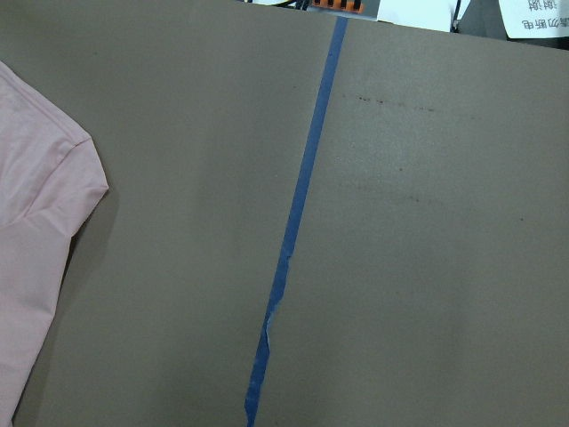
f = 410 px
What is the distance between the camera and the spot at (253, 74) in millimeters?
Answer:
371 mm
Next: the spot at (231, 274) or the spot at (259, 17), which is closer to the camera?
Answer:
the spot at (231, 274)
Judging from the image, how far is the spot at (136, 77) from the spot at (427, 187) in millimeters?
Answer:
276 mm
